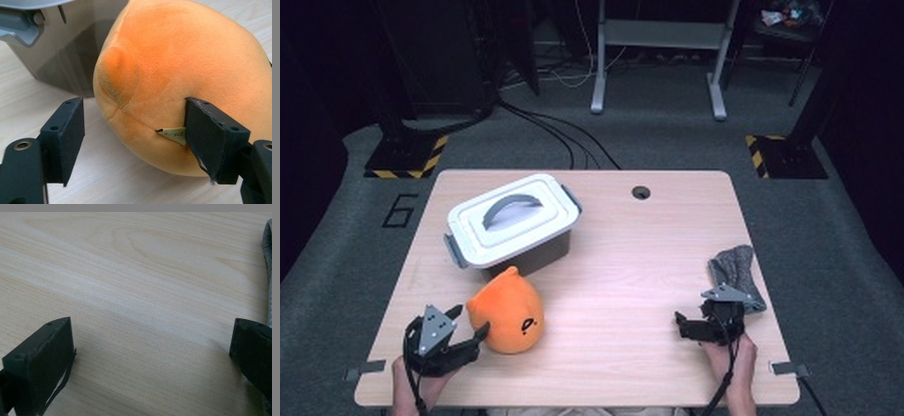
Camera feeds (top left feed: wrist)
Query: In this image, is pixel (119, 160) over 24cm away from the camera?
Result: No
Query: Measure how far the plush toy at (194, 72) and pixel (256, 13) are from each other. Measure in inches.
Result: 12in
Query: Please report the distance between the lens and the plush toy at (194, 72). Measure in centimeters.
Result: 11cm
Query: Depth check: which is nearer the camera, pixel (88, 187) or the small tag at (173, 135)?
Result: The small tag at (173, 135)
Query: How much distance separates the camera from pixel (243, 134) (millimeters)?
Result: 71mm
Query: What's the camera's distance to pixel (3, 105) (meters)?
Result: 0.23m
